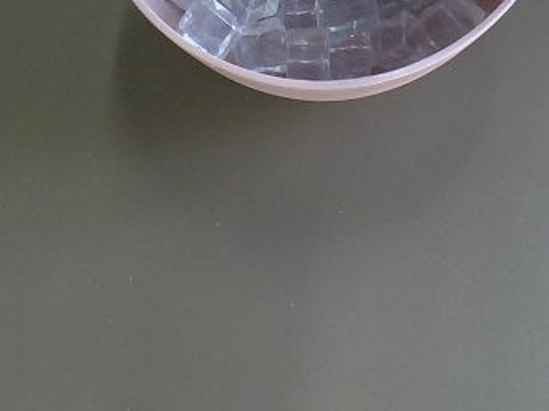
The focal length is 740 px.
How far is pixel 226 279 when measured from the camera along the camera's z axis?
38.5cm

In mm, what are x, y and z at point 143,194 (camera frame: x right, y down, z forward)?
(-70, -6, 397)

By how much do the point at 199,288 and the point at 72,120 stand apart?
11.5cm

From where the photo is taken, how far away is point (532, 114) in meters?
0.388

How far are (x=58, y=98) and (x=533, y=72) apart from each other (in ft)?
0.832

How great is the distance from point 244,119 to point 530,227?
0.160 m

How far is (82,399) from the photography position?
1.244 feet

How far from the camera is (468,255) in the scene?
37.7 centimetres

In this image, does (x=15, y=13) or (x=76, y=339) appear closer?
(x=76, y=339)

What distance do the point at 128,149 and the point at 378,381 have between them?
18.0cm

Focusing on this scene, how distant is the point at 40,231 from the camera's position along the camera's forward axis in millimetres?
398

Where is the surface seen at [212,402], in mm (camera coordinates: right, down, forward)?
(-32, 101, 374)

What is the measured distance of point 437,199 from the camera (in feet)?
1.259

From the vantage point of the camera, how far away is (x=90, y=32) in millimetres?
417

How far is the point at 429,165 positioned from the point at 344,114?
52mm

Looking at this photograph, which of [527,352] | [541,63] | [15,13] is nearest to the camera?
[527,352]

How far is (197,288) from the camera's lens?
0.385 meters

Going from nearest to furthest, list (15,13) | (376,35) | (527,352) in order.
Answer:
(376,35)
(527,352)
(15,13)

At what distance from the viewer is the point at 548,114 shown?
0.388 meters

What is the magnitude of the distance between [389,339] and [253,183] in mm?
108

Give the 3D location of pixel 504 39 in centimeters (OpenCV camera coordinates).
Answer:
(12.2, -8.8, 39.7)

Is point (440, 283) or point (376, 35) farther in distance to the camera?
point (440, 283)
